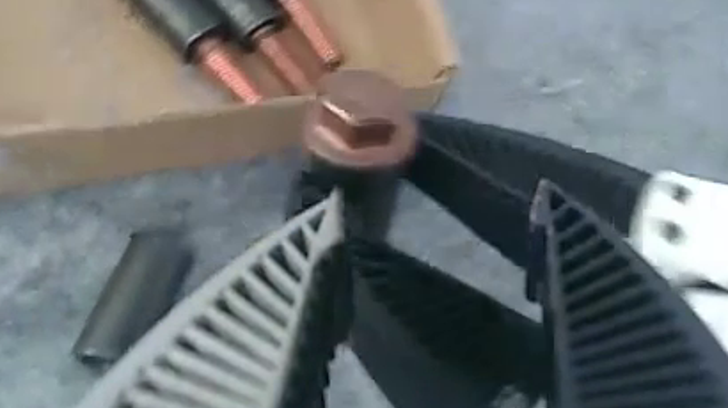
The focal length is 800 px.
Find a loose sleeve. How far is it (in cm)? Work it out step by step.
Location: (134, 295)
Endpoints: (100, 368), (175, 227)
Span in the image = √((175 - 100)² + (368 - 227)²) = 160 px
Real span ≈ 4.1 cm
Depth = focal length · real span / span in the image = 800 · 4.1 / 160 = 20.5 cm
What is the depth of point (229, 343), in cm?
9.8
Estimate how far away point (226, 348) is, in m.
0.096
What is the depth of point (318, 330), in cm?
10.7
